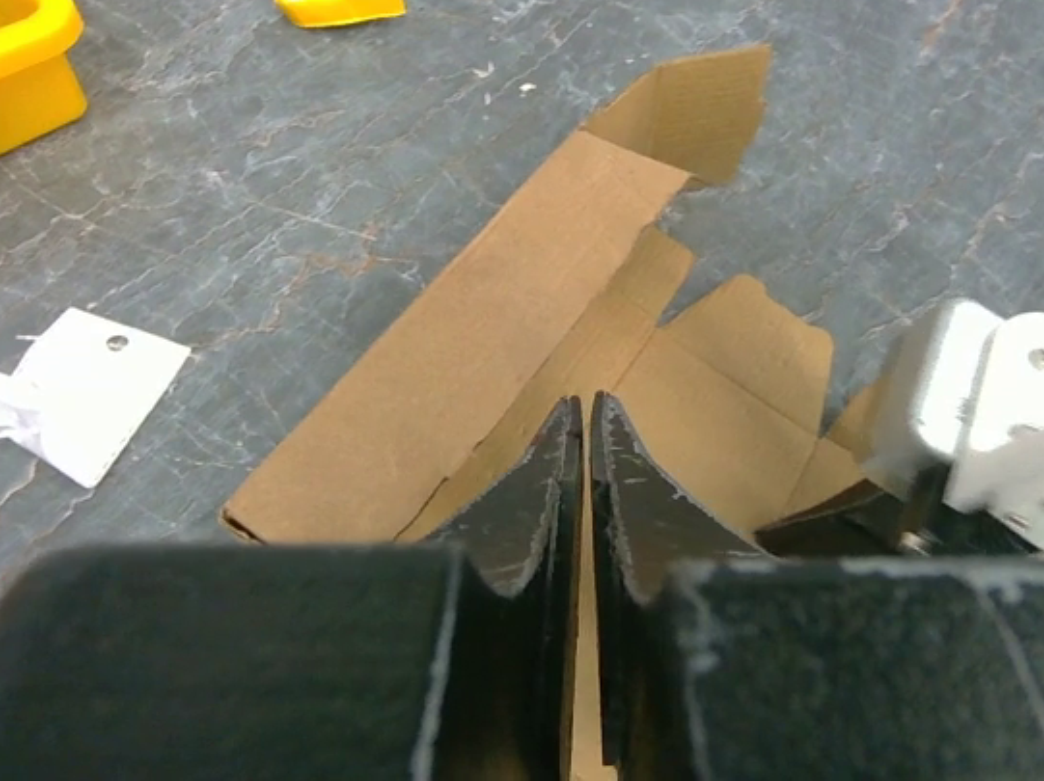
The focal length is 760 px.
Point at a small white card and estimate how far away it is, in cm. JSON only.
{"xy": [93, 375], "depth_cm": 29.3}
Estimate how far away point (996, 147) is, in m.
0.456
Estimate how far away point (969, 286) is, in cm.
40.3
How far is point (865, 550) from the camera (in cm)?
26.3
